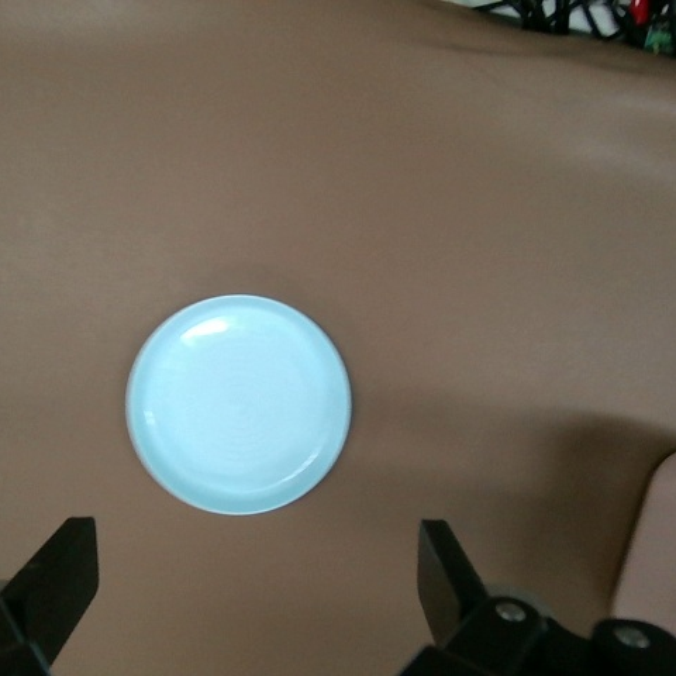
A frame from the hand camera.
1. The light blue plate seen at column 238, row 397, left or right of the fingertips, and how much?
Left 3.6 centimetres
2. How far does the TCP still need to travel forward to reach the level of the light blue plate?
Approx. 30.8 centimetres
